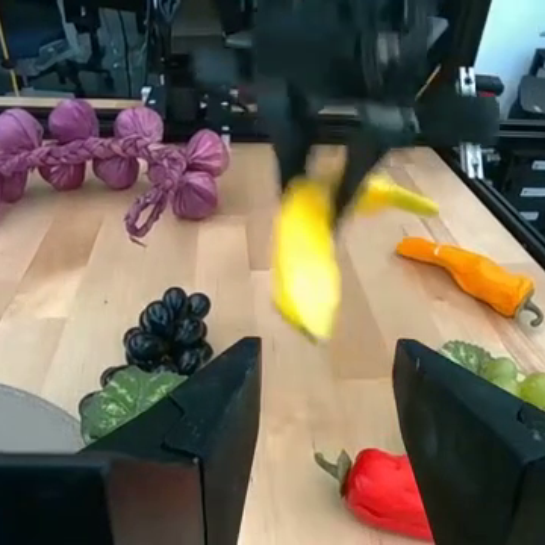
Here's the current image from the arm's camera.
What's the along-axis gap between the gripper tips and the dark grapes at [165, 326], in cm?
17.8 cm.
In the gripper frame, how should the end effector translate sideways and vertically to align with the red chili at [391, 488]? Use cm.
4.4 cm to the right / 13.3 cm down.
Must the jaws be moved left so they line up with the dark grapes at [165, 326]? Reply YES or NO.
YES.
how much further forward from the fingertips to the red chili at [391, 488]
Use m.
0.103 m.
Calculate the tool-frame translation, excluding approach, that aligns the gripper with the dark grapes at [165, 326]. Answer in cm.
8.5 cm to the left / 7.6 cm down.
